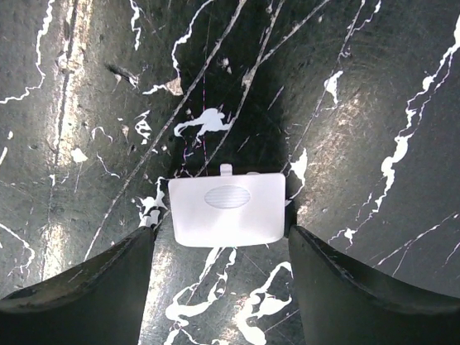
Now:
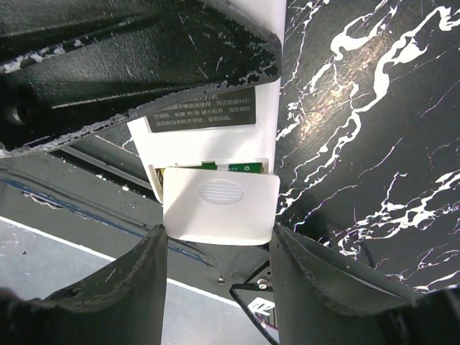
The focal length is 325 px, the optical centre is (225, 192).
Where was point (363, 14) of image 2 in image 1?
[188, 285]
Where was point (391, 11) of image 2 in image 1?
[221, 276]
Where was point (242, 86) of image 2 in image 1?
out of view
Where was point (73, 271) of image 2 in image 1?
out of view
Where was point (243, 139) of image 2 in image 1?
out of view
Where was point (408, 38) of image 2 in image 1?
[260, 294]
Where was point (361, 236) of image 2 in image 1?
out of view
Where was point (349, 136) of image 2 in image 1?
out of view
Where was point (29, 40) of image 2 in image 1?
out of view
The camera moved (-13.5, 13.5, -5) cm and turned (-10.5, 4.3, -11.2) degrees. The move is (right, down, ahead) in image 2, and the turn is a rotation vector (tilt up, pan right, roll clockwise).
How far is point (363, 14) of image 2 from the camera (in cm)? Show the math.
In image 1: (188, 285)
Lens distortion: small
With the camera's turn undone = (188, 285) rotated by (10.5, -4.3, 11.2) degrees = (153, 213)
Shift in x = 153 - 363 = -210 px
Pixels from centre = 153 - 225 = -72 px
Depth = (focal length × move right - pixels from centre × move ahead) / shift = (325 × (-13.5) - (-72) × (-5)) / (-210) = (-4387.5 - 360) / (-210) = -4747.5 / (-210) = 22.6 cm
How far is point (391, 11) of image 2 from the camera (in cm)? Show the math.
In image 1: (221, 276)
Lens distortion: small
With the camera's turn undone = (221, 276) rotated by (10.5, -4.3, 11.2) degrees = (187, 211)
Shift in x = 187 - 391 = -204 px
Pixels from centre = 187 - 225 = -38 px
Depth = (focal length × move right - pixels from centre × move ahead) / shift = (325 × (-13.5) - (-38) × (-5)) / (-204) = (-4387.5 - 190) / (-204) = -4577.5 / (-204) = 22.4 cm
